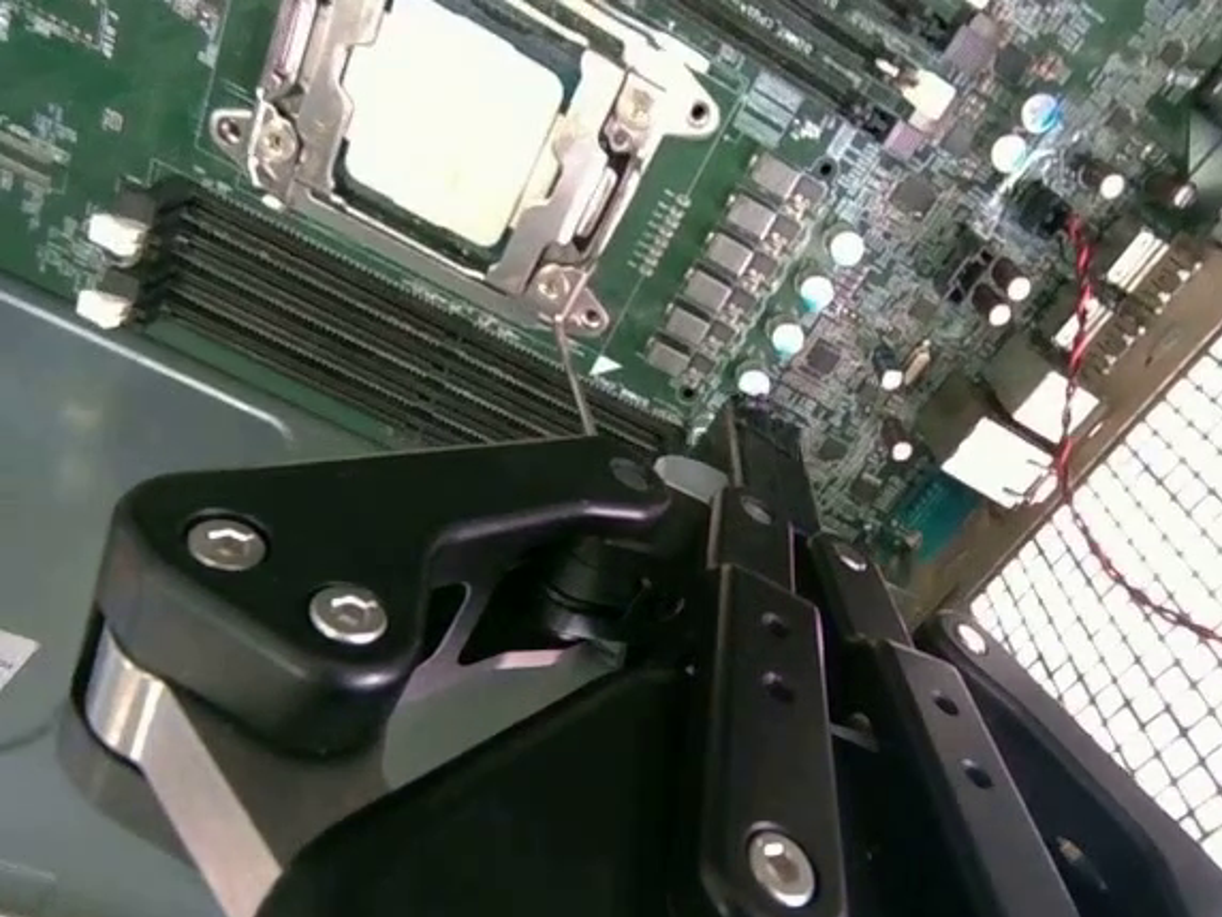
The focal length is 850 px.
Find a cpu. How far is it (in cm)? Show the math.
Location: (451, 110)
Edge pixels: (350, 70), (533, 162)
Apparent size = √((533 - 350)² + (162 - 70)²) = 205 px
Actual size ≈ 4.3 cm
Depth = focal length × actual size / apparent size = 850 × 4.3 / 205 = 17.8 cm
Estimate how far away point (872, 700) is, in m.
0.096
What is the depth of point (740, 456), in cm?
14.2
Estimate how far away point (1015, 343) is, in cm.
21.4
